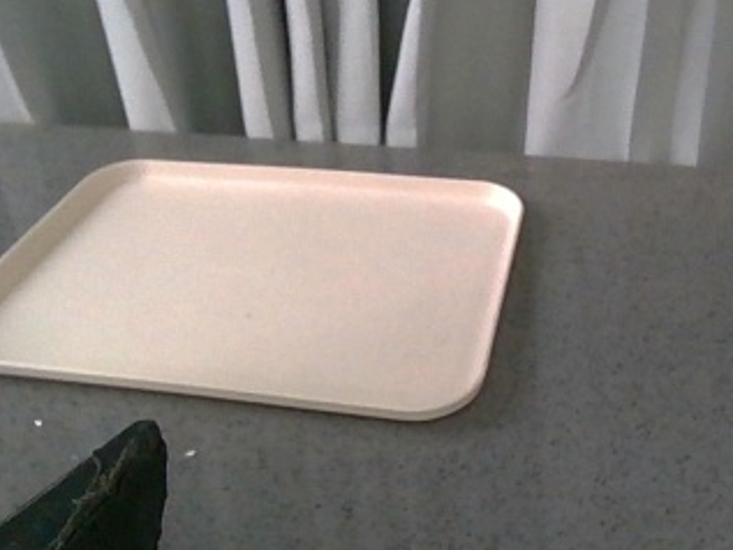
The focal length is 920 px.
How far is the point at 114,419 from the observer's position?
474 mm

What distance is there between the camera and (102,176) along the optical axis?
0.674 metres

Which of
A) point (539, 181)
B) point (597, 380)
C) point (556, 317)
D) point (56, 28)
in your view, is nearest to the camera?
point (597, 380)

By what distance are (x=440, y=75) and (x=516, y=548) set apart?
0.384 m

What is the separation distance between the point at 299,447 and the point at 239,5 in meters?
0.358

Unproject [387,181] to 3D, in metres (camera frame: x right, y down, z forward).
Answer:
(0.015, -0.065, 0.637)

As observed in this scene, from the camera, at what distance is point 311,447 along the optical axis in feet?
1.458

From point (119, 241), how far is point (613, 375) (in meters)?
0.331

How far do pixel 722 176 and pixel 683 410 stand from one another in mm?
260

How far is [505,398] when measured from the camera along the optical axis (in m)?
0.461

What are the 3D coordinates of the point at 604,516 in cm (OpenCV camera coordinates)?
(10.3, 10.5, 39.2)

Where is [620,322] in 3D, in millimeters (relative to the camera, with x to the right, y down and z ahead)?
(142, 27, 504)

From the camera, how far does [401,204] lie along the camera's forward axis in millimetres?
629

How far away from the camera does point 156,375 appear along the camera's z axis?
0.495 metres

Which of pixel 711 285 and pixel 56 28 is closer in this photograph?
pixel 711 285

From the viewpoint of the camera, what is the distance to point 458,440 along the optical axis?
0.439 m

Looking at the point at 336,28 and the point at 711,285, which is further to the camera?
the point at 336,28

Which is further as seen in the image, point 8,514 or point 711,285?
point 711,285

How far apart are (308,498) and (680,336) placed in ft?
0.718

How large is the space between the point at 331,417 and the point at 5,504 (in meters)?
0.150

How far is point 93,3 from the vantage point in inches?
28.87

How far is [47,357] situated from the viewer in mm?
519

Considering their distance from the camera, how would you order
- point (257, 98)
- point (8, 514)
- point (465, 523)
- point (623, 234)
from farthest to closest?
point (257, 98)
point (623, 234)
point (8, 514)
point (465, 523)
